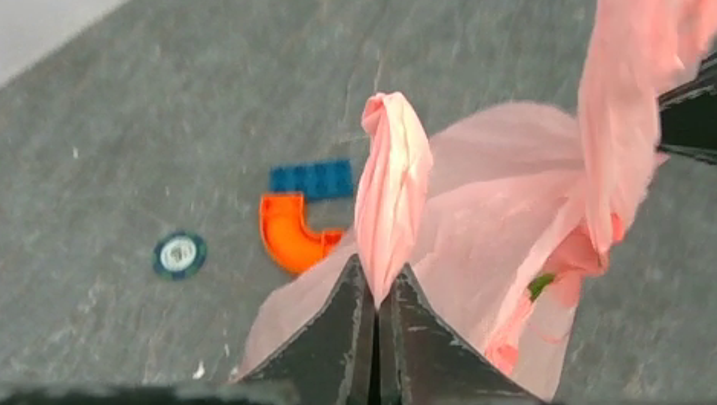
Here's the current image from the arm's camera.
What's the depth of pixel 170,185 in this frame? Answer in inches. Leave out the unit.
21.1

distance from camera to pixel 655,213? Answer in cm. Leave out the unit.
48.2

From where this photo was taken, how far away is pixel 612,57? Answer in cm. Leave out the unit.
16.0

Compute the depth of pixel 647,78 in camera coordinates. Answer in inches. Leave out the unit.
6.1

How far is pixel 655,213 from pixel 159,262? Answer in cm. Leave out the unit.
36.8

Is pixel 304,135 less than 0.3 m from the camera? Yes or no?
No.

